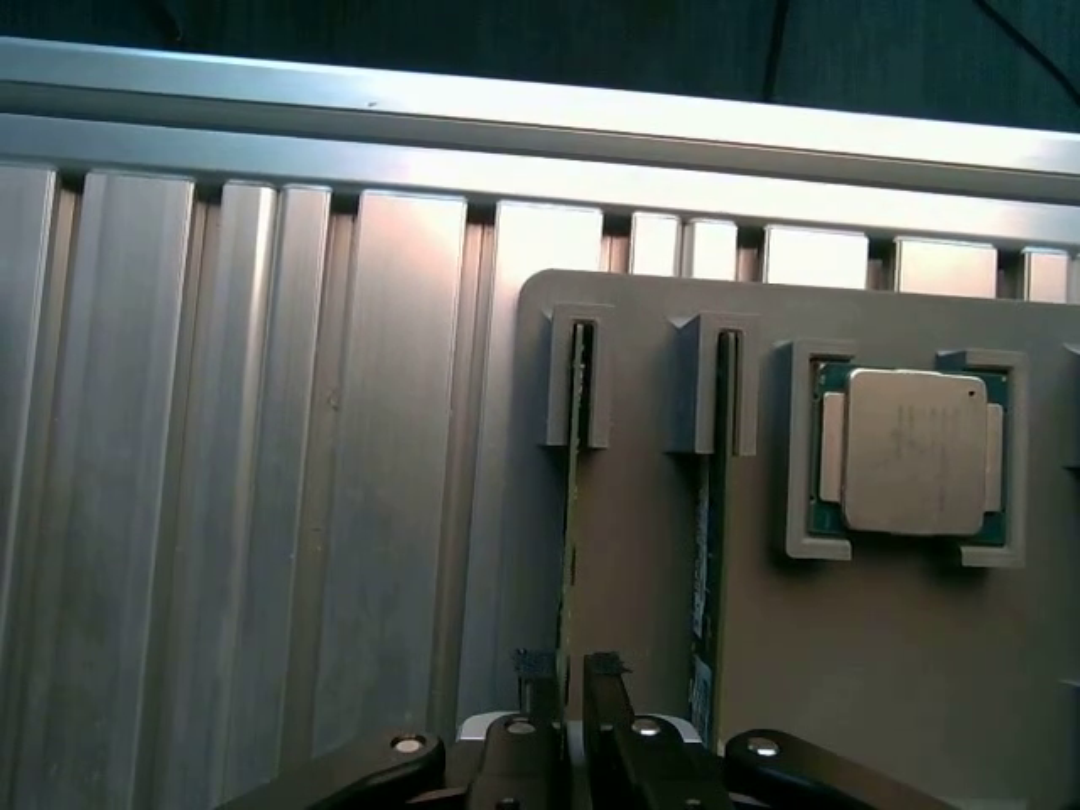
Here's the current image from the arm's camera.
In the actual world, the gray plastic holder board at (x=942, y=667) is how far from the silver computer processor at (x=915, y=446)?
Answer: As the crow flies, the gray plastic holder board at (x=942, y=667) to the silver computer processor at (x=915, y=446) is 6.5 centimetres.
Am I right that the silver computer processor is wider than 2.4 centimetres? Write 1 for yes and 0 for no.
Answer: 1
